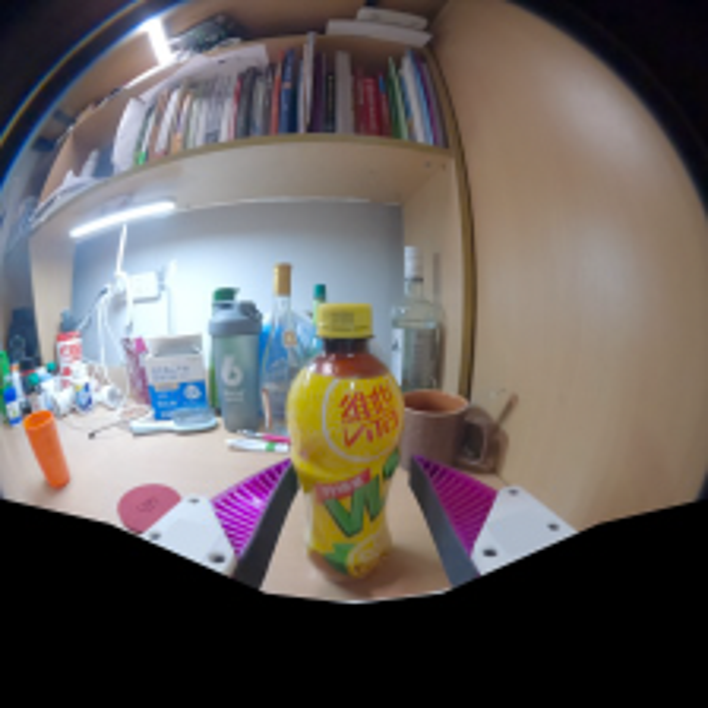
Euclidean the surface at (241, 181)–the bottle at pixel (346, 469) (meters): 0.520
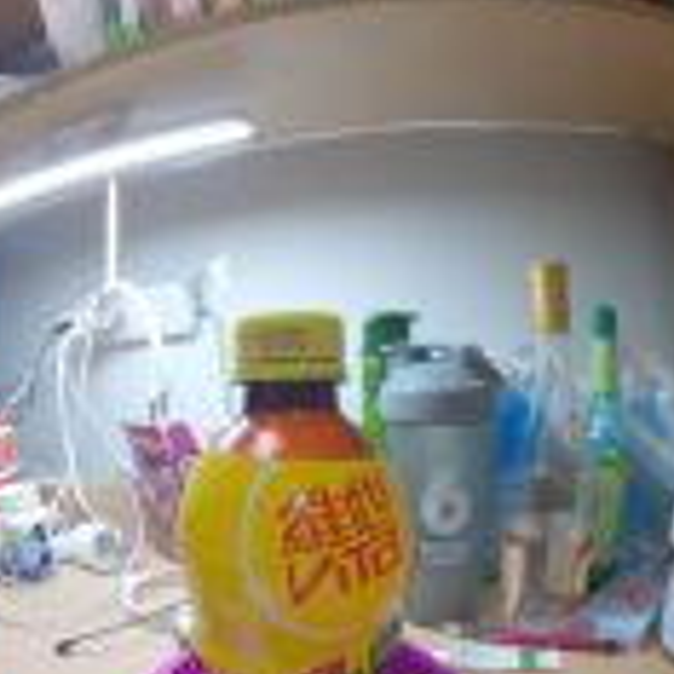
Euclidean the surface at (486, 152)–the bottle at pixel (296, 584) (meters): 0.663
